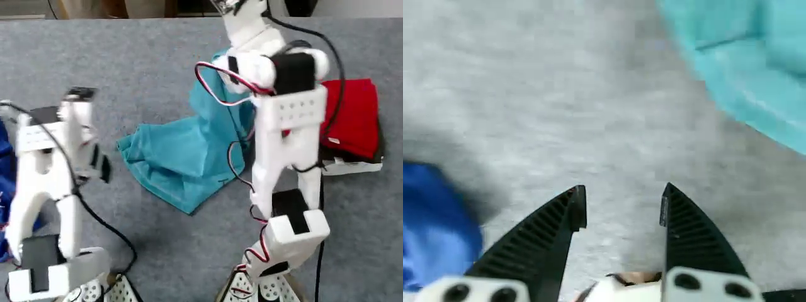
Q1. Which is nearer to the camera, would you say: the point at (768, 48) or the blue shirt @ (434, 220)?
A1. The point at (768, 48).

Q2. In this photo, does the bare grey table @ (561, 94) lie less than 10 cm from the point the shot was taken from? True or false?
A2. False.

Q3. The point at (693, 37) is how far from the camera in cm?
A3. Around 15.6 cm.

